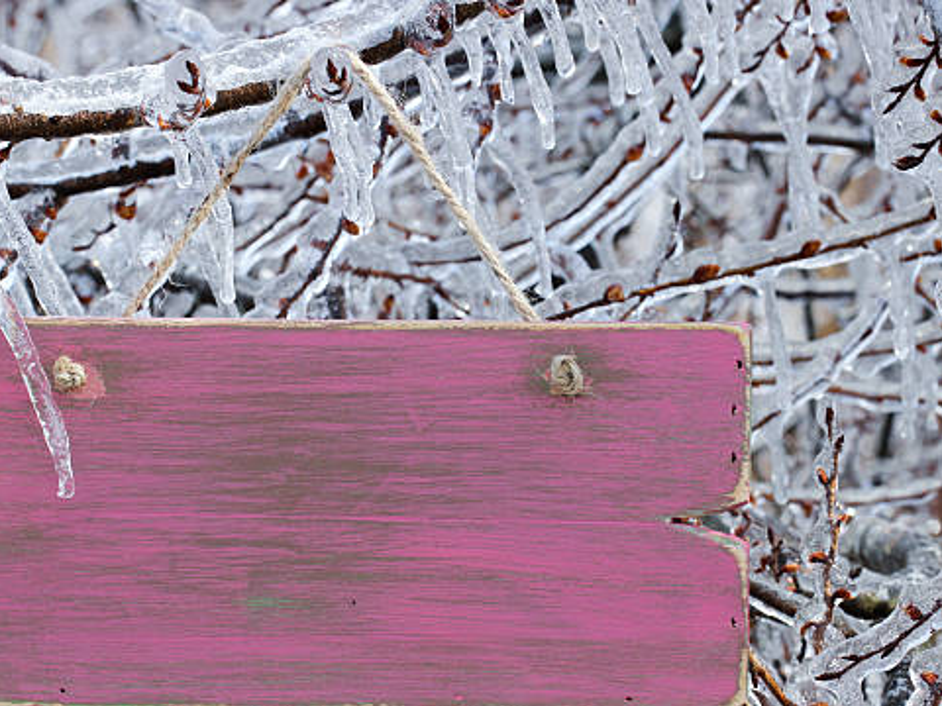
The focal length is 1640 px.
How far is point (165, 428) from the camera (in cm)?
57.7
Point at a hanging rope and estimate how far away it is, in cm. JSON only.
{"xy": [399, 126], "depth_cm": 58.9}
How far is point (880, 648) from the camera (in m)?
0.683
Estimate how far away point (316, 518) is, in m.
0.578
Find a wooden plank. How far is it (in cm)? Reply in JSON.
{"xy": [328, 520], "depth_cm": 57.8}
